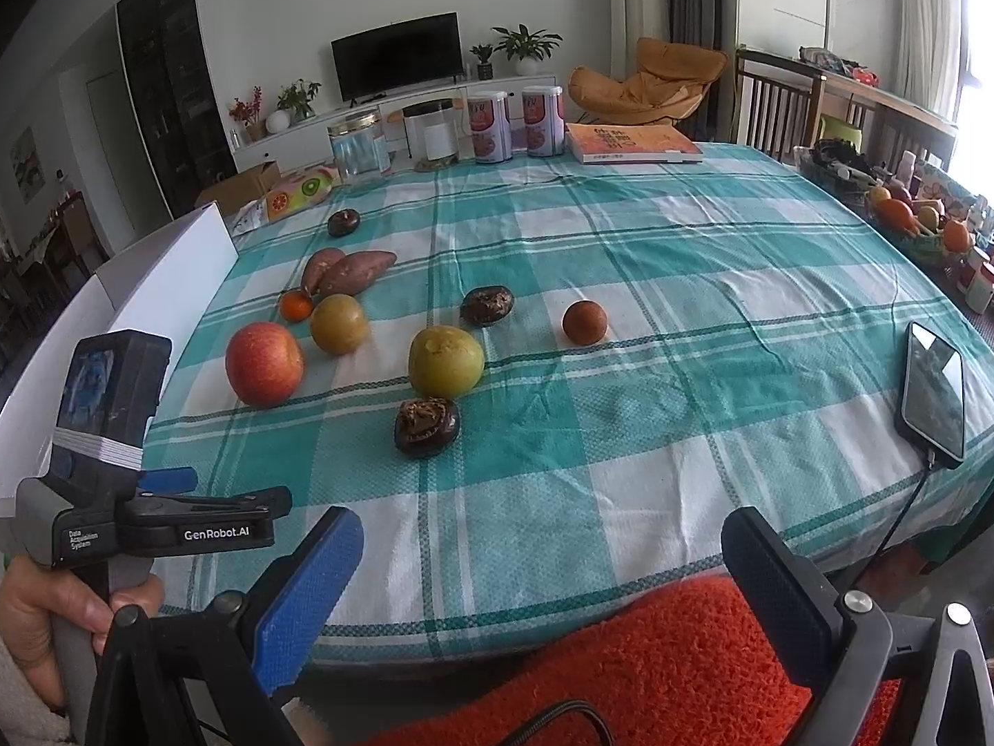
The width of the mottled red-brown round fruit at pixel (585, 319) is 3 cm.
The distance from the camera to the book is 60 cm.
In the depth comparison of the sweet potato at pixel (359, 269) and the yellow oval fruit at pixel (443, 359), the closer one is the yellow oval fruit.
